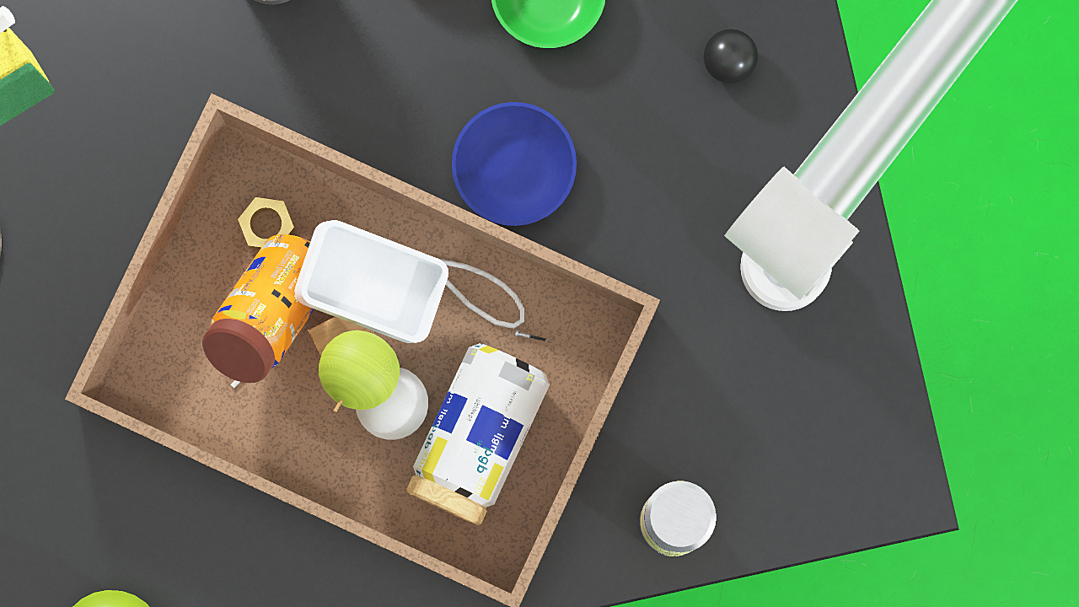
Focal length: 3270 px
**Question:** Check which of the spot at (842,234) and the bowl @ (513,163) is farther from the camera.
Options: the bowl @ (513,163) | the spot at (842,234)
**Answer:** the bowl @ (513,163)

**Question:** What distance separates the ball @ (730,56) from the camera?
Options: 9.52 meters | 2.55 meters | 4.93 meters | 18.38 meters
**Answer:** 2.55 meters

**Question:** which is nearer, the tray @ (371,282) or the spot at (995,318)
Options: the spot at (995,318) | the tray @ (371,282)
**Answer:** the tray @ (371,282)

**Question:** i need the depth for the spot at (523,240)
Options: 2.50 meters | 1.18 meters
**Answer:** 2.50 meters

